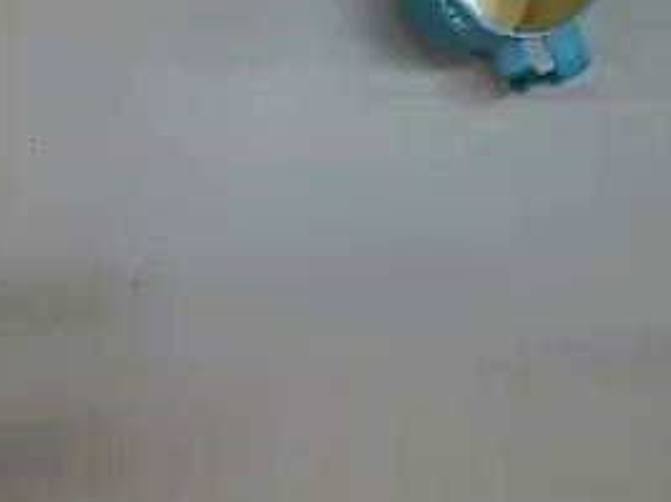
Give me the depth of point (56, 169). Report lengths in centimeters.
54.3 centimeters
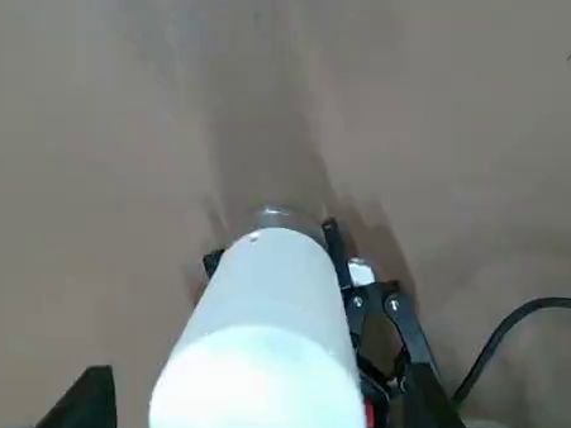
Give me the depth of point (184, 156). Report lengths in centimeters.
29.8 centimeters
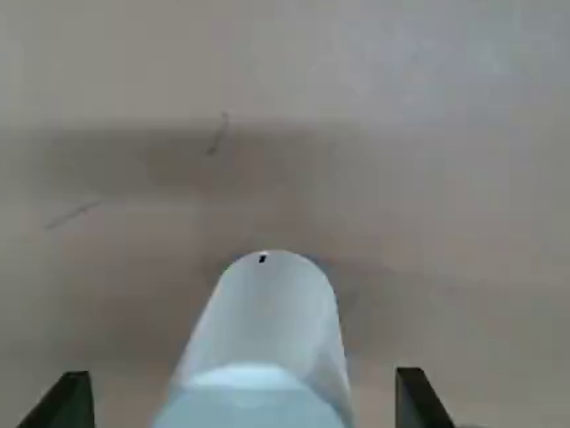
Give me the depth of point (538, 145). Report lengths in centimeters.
22.9 centimeters
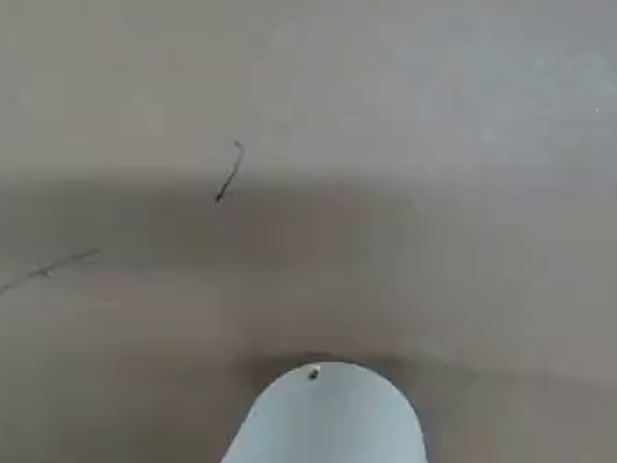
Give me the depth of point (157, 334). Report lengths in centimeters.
23.5 centimeters
